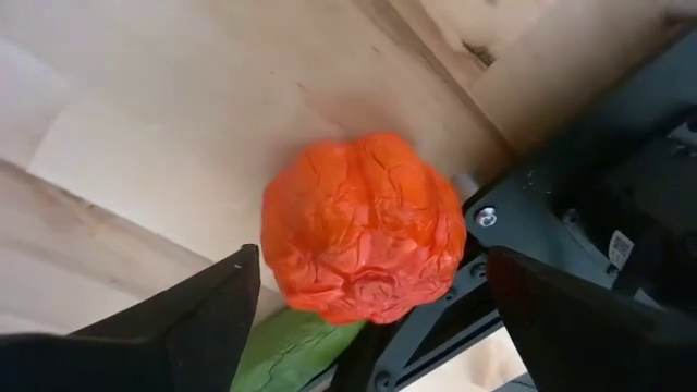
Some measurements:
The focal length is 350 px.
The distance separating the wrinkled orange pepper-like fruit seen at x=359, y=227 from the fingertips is 11 mm.
